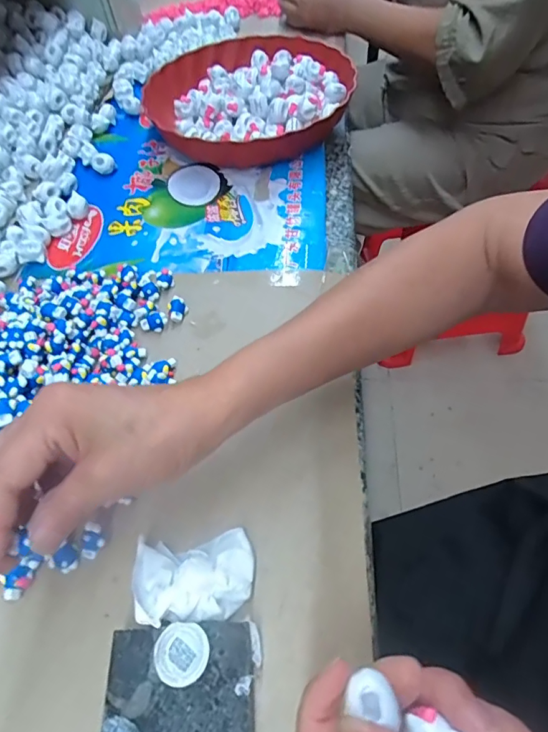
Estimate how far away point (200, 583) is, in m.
0.254
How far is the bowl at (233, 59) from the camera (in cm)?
56.1
